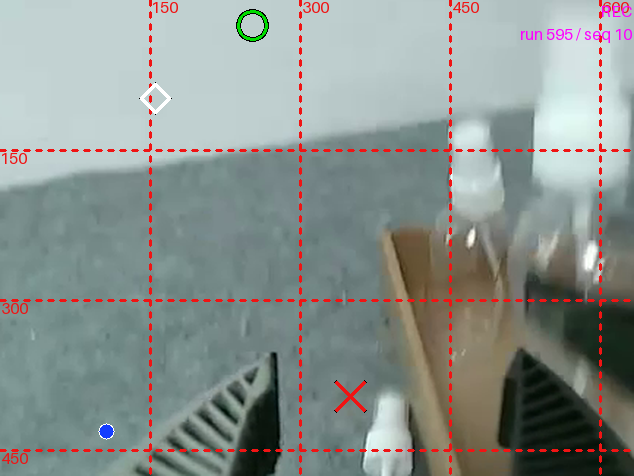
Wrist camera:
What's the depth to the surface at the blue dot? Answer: 0.335 m
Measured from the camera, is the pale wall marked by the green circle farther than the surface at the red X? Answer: Yes
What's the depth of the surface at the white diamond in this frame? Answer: 0.593 m
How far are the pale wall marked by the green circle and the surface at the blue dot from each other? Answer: 0.355 m
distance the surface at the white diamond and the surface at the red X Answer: 0.367 m
